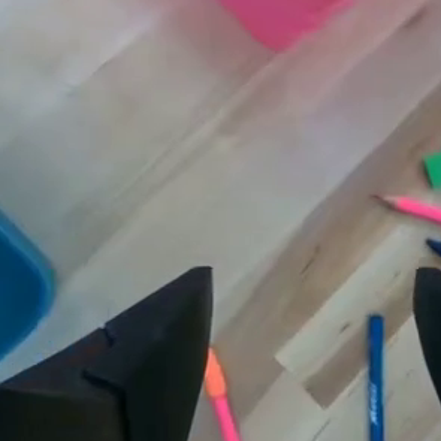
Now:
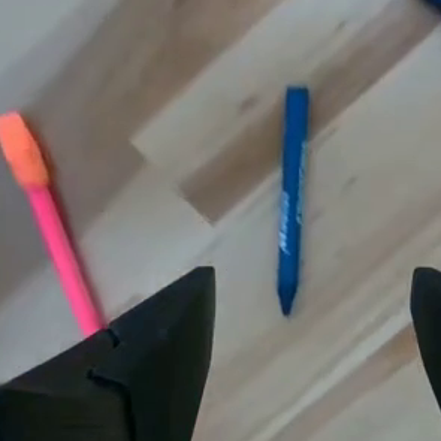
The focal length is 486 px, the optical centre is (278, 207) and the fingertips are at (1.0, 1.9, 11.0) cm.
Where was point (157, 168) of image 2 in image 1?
[290, 373]
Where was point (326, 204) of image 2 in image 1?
[396, 388]
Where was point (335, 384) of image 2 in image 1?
out of view
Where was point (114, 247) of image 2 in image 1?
[262, 430]
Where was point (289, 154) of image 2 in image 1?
[374, 356]
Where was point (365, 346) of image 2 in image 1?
out of view
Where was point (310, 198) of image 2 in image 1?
[386, 384]
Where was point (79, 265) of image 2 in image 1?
out of view
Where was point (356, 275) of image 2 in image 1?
[419, 436]
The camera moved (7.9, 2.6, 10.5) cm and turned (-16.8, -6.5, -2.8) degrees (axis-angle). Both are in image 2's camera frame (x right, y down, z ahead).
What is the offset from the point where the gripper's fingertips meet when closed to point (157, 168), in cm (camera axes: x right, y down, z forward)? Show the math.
In image 1: (290, 373)
Lens distortion: small
Without the rotation = (290, 373) rotated by (16.8, 6.5, 2.8) degrees = (339, 227)
Parallax in x = 339 - 157 = 182 px
Pixels from centre = 339 - 278 = 61 px
Depth = (focal length × move right - pixels from centre × move ahead) / parallax = (486 × 7.9 - 61 × 10.5) / 182 = (3839.4 - 640.5) / 182 = 3198.9 / 182 = 17.6 cm
Right of the camera = (x - centre x) × depth / focal length = (157 - 278) × 17.6 / 486 = -4.4 cm
Down from the camera = (y - centre y) × depth / focal length = (168 - 207) × 17.6 / 486 = -1.4 cm
From the fingertips = (right, down, depth) - fingertips = (-4.4, -1.4, 17.6) - (1.0, 1.9, 11.0) = (-5.4, -3.3, 6.6) cm
Would closing now pinch that exact spot? no
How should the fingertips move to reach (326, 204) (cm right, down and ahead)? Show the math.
In image 1: (396, 388)
Lens distortion: small
Without the rotation = (396, 388) rotated by (16.8, 6.5, 2.8) degrees = (441, 248)
Parallax in x = 441 - 326 = 115 px
Pixels from centre = 441 - 278 = 163 px
Depth = (focal length × move right - pixels from centre × move ahead) / parallax = (486 × 7.9 - 163 × 10.5) / 115 = (3839.4 - 1711.5) / 115 = 2127.9 / 115 = 18.5 cm
Right of the camera = (x - centre x) × depth / focal length = (326 - 278) × 18.5 / 486 = 1.8 cm
Down from the camera = (y - centre y) × depth / focal length = (204 - 207) × 18.5 / 486 = -0.1 cm
From the fingertips = (right, down, depth) - fingertips = (1.8, -0.1, 18.5) - (1.0, 1.9, 11.0) = (0.8, -2.0, 7.5) cm
Would closing now pinch that exact spot? no
